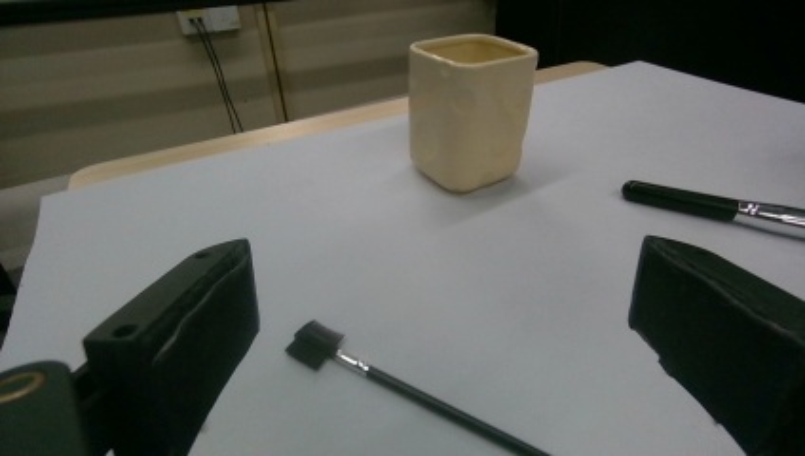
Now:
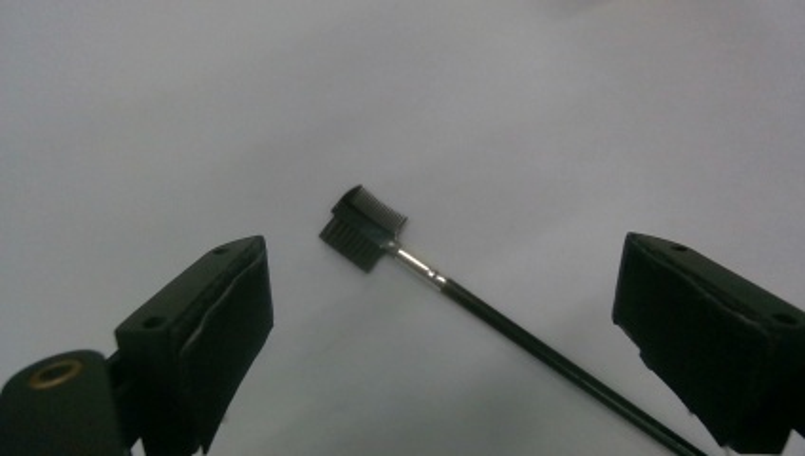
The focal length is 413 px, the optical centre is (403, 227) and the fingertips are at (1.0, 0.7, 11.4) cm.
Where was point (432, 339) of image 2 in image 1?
[361, 409]
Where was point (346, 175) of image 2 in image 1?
[305, 316]
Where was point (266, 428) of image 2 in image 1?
out of view
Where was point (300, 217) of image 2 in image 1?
[273, 340]
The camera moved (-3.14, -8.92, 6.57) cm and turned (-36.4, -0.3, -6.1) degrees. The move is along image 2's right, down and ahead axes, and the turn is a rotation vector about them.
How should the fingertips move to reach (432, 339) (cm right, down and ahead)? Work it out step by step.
In image 1: (361, 409)
Lens distortion: small
Corrected for the turn = (361, 409) rotated by (36.4, 0.3, 6.1) degrees = (362, 130)
Parallax in y = 130 − 339 = -209 px
Pixels from centre = 130 − 227 = -97 px
Depth = (focal length × move down − pixels from centre × move ahead) ÷ parallax = (413 × (-8.92) − (-97) × 6.57) ÷ (-209) = (-3683.96 − (-637.29)) ÷ (-209) = -3046.67 ÷ (-209) = 14.6 cm
Right of the camera = (x − centre x) × depth ÷ focal length = (432 − 403) × 14.6 ÷ 413 = 1.0 cm
Down from the camera = (y − centre y) × depth ÷ focal length = (339 − 227) × 14.6 ÷ 413 = 4.0 cm
Offset = (right, down, depth) − fingertips = (1.0, 4.0, 14.6) − (1.0, 0.7, 11.4) = (0.0, 3.3, 3.2) cm
Would the fingertips close on that exact spot? no
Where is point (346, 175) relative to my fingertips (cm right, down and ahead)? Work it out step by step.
In image 1: (305, 316)
Lens distortion: small
Corrected for the turn = (305, 316) rotated by (36.4, 0.3, 6.1) degrees = (305, 29)
Parallax in y = 29 − 175 = -146 px
Pixels from centre = 29 − 227 = -198 px
Depth = (focal length × move down − pixels from centre × move ahead) ÷ parallax = (413 × (-8.92) − (-198) × 6.57) ÷ (-146) = (-3683.96 − (-1300.86)) ÷ (-146) = -2383.1 ÷ (-146) = 16.3 cm
Right of the camera = (x − centre x) × depth ÷ focal length = (346 − 403) × 16.3 ÷ 413 = -2.2 cm
Down from the camera = (y − centre y) × depth ÷ focal length = (175 − 227) × 16.3 ÷ 413 = -2.1 cm
Offset = (right, down, depth) − fingertips = (-2.2, -2.1, 16.3) − (1.0, 0.7, 11.4) = (-3.2, -2.8, 4.9) cm
Would the fingertips close on that exact spot? no
